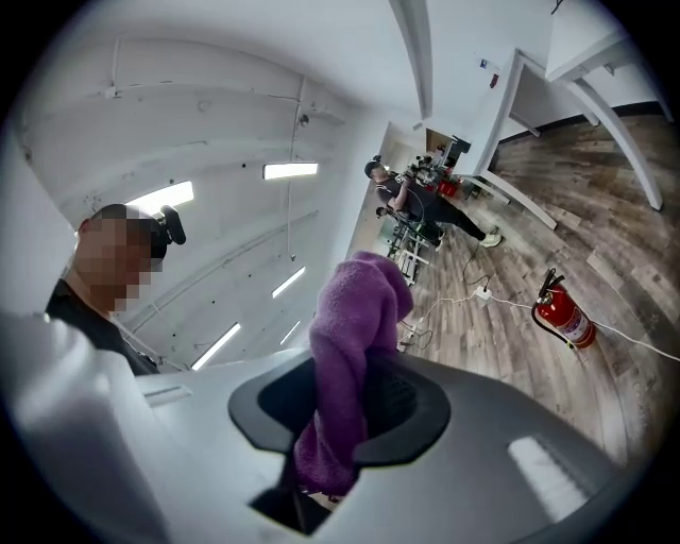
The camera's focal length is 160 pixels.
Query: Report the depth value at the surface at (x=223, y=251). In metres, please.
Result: 2.48 meters
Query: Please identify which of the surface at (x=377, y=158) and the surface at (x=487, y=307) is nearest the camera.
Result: the surface at (x=487, y=307)
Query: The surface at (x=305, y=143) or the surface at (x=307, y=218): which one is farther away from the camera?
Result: the surface at (x=307, y=218)
